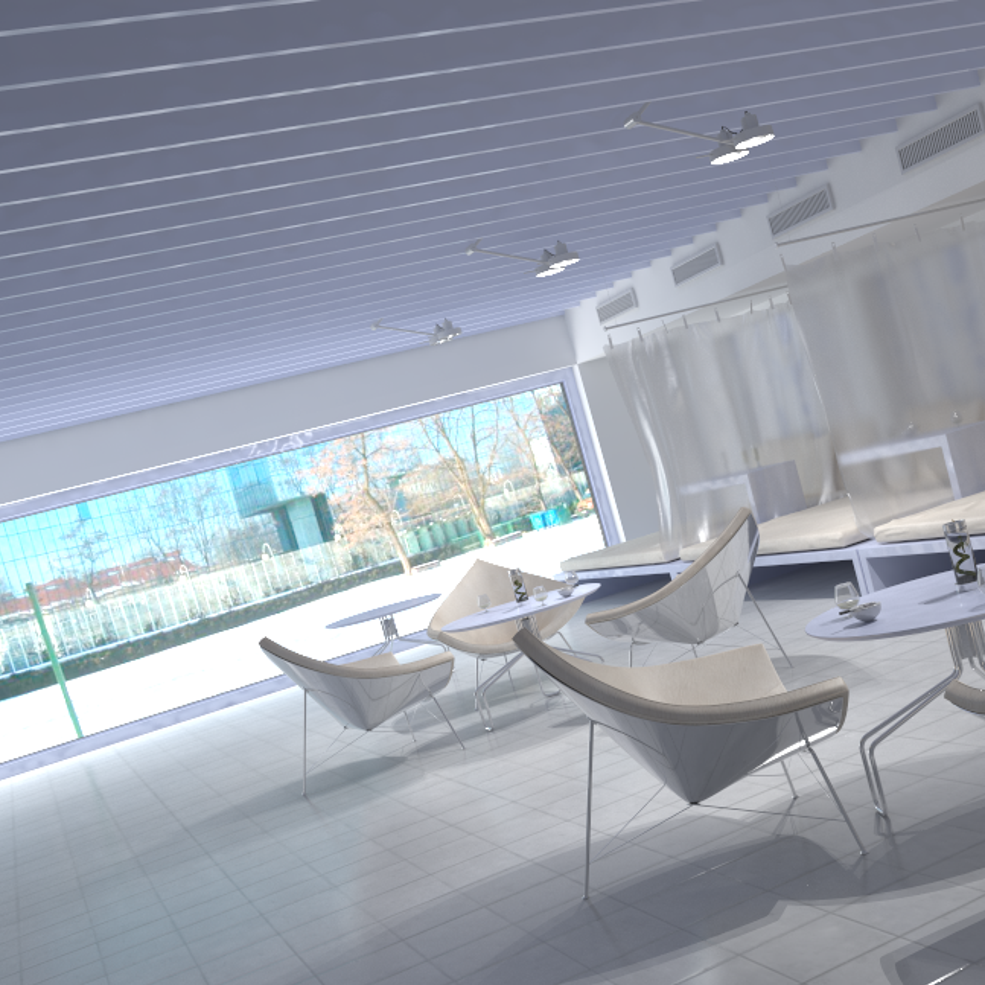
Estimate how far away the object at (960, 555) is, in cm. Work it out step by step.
Edges: (953, 520), (969, 588)
Actual size ≈ 18.8 cm
Apparent size = sqrt((969 - 953)^2 + (588 - 520)^2) = 70 px
Focal length ≈ 1350 px
Depth = focal length * actual size / apparent size = 1350 * 18.8 / 70 = 362.6 cm
